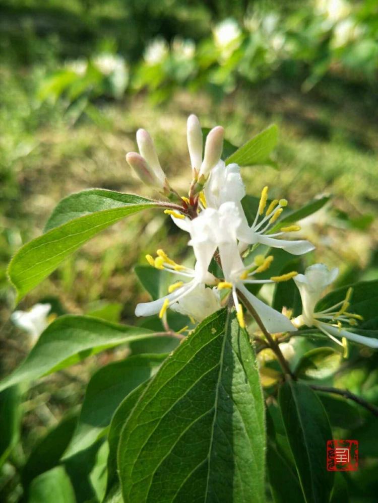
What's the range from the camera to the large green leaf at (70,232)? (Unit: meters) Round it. 0.13 meters
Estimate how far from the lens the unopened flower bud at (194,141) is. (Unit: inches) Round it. 6 inches
